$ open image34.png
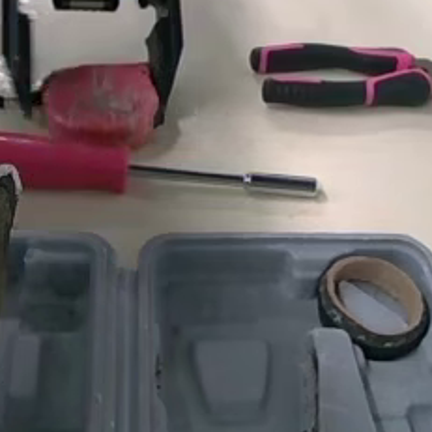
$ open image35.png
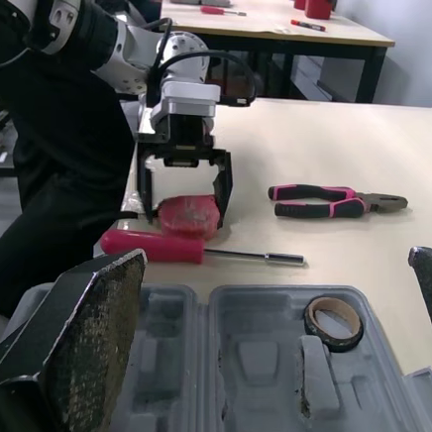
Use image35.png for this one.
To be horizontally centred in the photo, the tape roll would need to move left.
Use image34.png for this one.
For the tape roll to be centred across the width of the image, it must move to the left.
